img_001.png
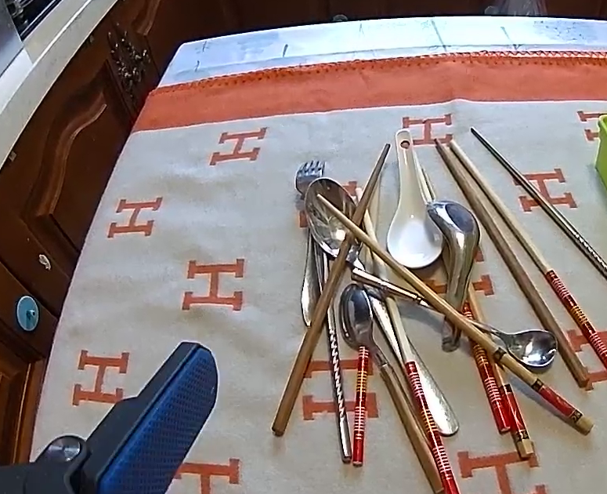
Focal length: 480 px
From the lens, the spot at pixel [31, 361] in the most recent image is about 46.4 cm away.
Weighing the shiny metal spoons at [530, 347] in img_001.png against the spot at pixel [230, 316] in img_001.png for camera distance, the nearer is the shiny metal spoons at [530, 347] in img_001.png.
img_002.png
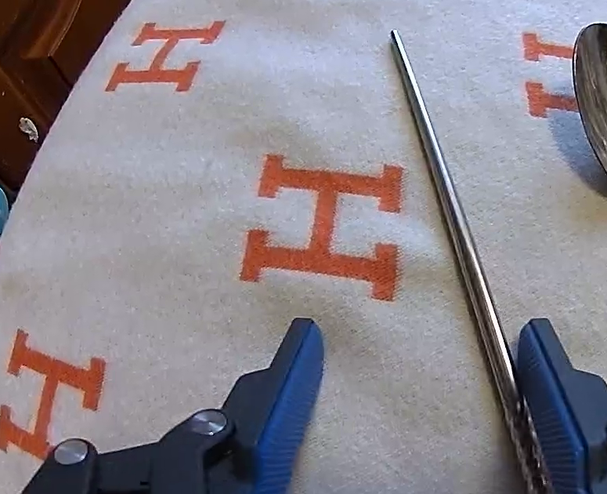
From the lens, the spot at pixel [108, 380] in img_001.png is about 32.1 cm away.
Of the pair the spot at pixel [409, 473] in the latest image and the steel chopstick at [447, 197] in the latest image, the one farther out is the steel chopstick at [447, 197] in the latest image.
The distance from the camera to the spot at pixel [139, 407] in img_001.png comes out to 9.2 cm.
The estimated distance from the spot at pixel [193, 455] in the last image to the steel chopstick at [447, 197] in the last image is 10.2 cm.
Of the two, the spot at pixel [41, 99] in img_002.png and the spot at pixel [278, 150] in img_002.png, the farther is the spot at pixel [41, 99] in img_002.png.
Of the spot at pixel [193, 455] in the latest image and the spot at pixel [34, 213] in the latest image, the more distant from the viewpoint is the spot at pixel [34, 213] in the latest image.
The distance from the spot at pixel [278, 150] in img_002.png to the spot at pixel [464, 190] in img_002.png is 6.3 cm.
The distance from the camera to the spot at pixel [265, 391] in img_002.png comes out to 9.7 cm.
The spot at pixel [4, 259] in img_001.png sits 43.5 cm from the camera.
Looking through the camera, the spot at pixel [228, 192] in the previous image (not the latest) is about 40.9 cm away.
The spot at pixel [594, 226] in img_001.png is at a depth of 31.9 cm.
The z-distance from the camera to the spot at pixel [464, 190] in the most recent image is 13.9 cm.
